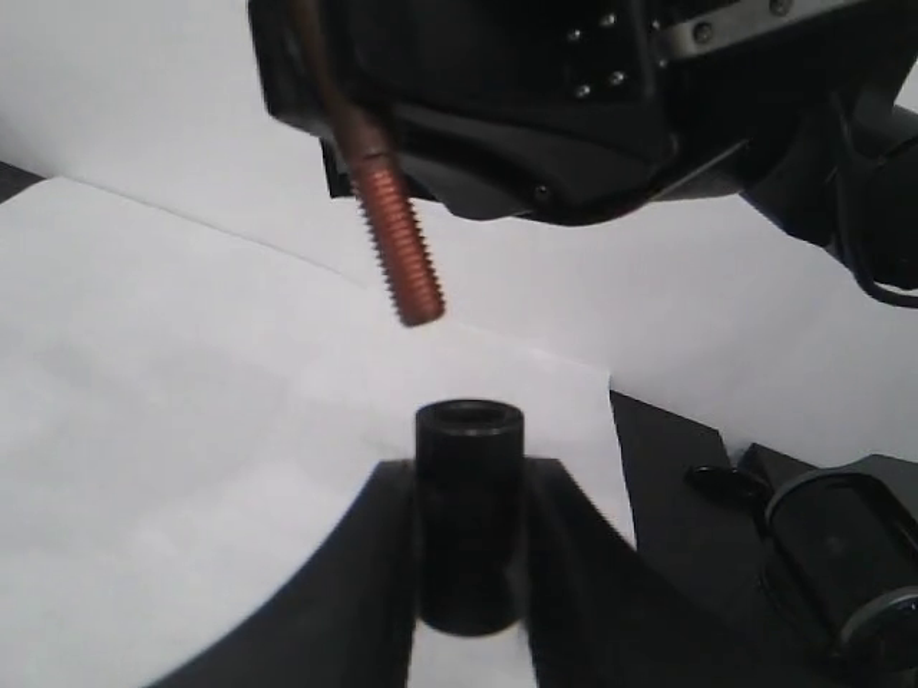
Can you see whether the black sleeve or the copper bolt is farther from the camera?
The copper bolt.
